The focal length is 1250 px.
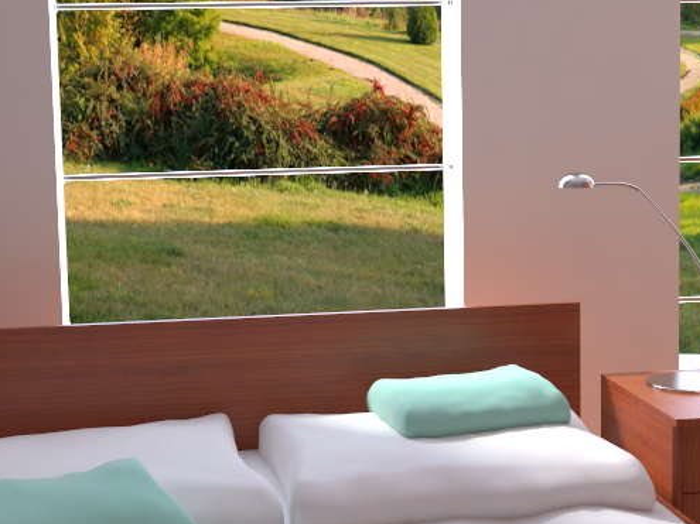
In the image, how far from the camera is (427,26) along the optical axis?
4.83 m

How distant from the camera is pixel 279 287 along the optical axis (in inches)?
193

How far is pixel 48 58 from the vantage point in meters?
2.65

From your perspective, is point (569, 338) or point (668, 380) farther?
point (569, 338)

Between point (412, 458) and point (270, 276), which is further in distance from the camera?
point (270, 276)

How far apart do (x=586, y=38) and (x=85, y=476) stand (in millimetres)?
1540

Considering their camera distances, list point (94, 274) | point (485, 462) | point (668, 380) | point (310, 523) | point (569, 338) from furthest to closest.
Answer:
point (94, 274) > point (569, 338) > point (668, 380) > point (485, 462) > point (310, 523)

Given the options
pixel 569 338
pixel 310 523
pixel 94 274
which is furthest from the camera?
pixel 94 274

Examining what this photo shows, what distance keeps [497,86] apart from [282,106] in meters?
2.11

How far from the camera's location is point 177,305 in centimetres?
484

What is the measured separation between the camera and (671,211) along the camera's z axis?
114 inches

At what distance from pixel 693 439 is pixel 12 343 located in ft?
4.26

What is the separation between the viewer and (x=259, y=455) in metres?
2.46

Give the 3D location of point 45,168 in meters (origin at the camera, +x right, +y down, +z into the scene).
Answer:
(-0.65, -0.20, 2.67)

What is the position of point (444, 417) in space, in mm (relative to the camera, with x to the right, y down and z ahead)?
(167, 275, 2229)

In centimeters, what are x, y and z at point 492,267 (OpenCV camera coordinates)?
(32, 1, 285)

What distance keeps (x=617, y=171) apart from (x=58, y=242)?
4.14 ft

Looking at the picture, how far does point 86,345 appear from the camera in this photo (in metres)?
2.48

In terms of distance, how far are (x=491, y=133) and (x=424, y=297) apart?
220 centimetres

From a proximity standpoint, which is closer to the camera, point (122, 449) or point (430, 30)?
point (122, 449)

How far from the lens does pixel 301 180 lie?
15.9 feet

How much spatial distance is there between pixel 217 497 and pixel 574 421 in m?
0.70

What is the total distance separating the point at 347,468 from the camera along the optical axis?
2.07m
